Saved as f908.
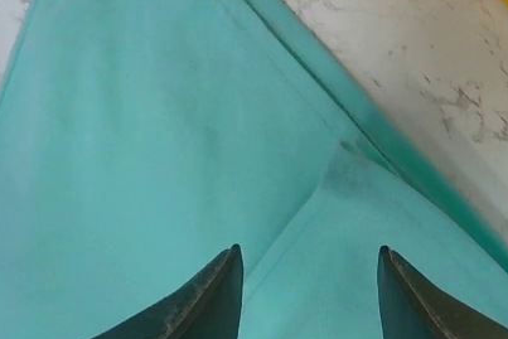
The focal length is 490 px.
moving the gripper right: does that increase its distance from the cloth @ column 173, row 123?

yes

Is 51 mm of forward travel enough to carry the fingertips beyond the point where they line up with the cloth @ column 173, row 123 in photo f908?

no

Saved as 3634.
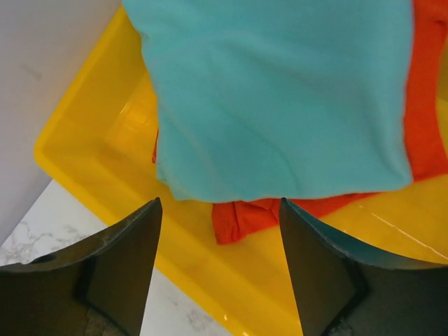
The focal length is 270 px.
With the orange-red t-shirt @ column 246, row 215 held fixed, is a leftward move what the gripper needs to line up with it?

no

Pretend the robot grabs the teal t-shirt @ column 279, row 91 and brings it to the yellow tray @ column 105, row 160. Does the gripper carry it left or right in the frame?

left

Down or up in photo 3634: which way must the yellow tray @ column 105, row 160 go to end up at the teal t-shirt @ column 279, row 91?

up

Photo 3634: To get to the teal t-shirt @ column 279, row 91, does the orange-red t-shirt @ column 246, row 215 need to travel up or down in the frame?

up

